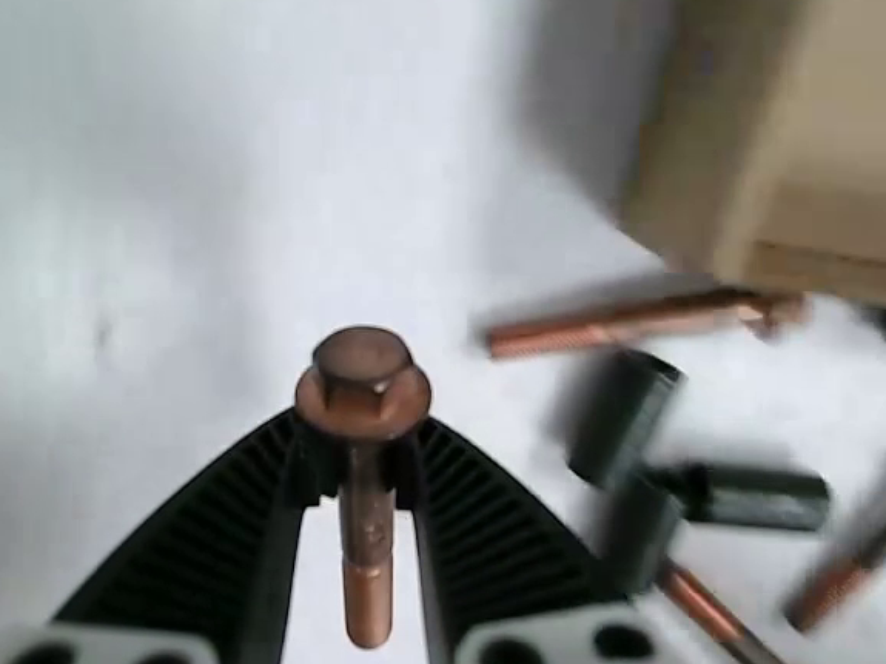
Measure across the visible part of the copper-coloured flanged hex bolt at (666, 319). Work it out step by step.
Physical span ~ 7.2 cm
Edge pixels: (489, 332), (804, 309)
Apparent span = sqrt((804 - 489)**2 + (332 - 309)**2) = 316 px
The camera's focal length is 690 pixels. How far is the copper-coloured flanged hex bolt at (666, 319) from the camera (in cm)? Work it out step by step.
Distance from the camera = focal length * physical span / apparent span = 690 * 7.2 / 316 = 15.7 cm
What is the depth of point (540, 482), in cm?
19.2
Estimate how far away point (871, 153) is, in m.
0.16
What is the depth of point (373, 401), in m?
0.11
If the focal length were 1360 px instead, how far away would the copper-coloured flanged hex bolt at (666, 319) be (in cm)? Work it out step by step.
Distance from the camera = focal length * physical span / apparent span = 1360 * 7.2 / 316 = 31.0 cm
